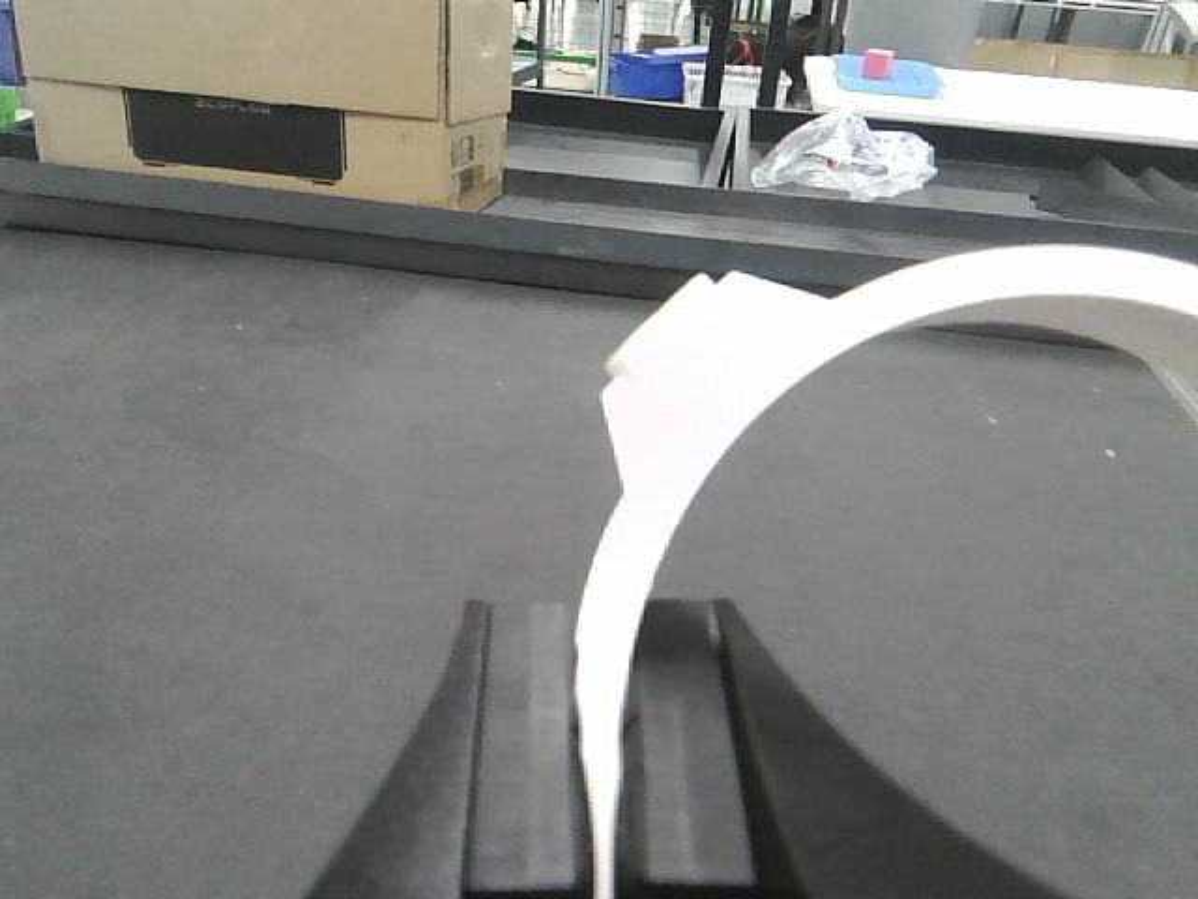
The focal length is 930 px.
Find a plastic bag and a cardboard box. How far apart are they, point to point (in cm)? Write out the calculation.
Plastic bag: at (875, 169), depth ≈ 158.5 cm
Cardboard box: at (94, 126), depth ≈ 103.9 cm
Difference across the image ≈ 103.5 cm
Depth difference = 158.5 − 103.9 = 54.6 cm
Total distance = √(difference across the image² + depth difference²) = √(103.5² + 54.6²) = 117.0 cm
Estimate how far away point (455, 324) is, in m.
0.922
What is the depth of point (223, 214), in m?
1.015
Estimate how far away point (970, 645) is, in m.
0.571
